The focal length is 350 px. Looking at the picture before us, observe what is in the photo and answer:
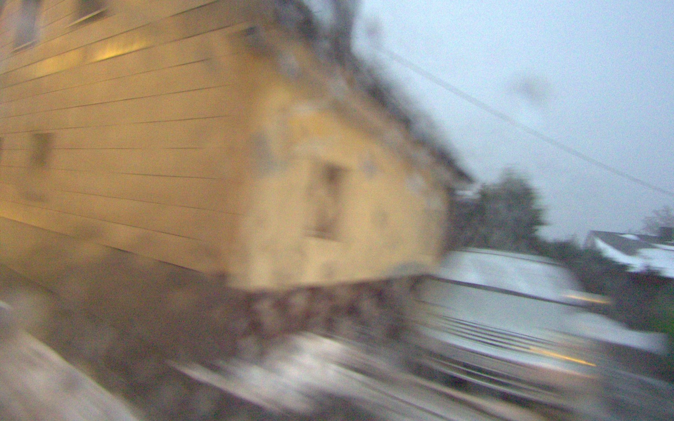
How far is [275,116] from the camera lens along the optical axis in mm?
3148

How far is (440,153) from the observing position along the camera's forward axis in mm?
7048

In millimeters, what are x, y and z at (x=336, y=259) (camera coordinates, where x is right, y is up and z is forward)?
(-33, -524, 4752)

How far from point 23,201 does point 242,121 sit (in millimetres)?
4280

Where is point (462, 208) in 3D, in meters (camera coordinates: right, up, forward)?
(3.88, 0.34, 10.87)

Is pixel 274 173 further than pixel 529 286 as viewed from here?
No

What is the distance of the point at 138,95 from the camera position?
367 centimetres

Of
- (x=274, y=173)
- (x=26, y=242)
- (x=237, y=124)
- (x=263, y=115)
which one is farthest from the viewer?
(x=26, y=242)

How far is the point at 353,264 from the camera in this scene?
513 centimetres

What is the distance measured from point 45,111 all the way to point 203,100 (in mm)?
3420

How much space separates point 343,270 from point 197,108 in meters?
2.80

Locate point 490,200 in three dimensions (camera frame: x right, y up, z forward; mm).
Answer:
(4578, 558, 10459)

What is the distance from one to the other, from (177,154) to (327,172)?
1.43 metres

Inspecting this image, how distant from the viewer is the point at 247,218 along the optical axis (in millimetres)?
3289

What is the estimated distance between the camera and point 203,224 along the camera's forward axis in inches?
117

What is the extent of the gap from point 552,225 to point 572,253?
9.54m

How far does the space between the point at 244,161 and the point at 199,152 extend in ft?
1.30

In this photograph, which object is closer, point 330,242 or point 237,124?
point 237,124

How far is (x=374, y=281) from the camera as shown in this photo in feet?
19.4

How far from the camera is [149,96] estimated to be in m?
3.57

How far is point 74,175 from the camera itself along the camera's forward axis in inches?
170

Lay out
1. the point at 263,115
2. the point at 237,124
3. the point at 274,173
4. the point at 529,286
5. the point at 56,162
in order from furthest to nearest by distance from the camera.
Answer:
the point at 56,162
the point at 529,286
the point at 274,173
the point at 263,115
the point at 237,124

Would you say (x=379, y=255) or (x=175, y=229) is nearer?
(x=175, y=229)
